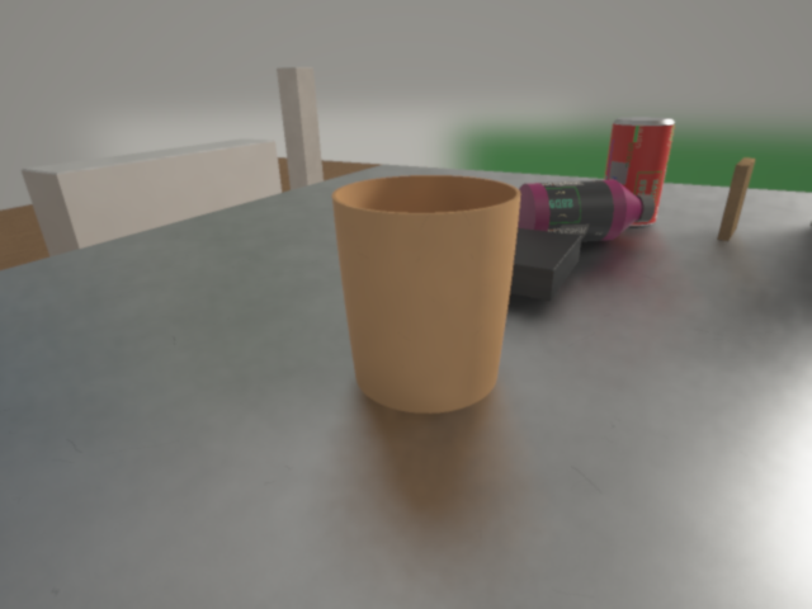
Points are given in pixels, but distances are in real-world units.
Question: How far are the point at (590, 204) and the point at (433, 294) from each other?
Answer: ~336 millimeters

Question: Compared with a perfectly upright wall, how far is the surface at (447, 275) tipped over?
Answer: ~2 deg

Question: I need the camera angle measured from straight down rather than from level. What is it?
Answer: ~65 deg

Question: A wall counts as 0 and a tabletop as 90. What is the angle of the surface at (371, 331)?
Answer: ~3 deg

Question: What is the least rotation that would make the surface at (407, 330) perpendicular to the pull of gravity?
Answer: ~87 deg

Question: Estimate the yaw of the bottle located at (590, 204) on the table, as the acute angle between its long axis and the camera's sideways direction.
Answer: ~7 deg

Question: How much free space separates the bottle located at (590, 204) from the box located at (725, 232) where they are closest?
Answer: ~74 millimeters

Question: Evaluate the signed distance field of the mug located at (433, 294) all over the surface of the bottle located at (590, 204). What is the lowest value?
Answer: ~173 millimeters

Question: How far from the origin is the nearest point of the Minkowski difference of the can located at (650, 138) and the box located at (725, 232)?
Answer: ~70 millimeters

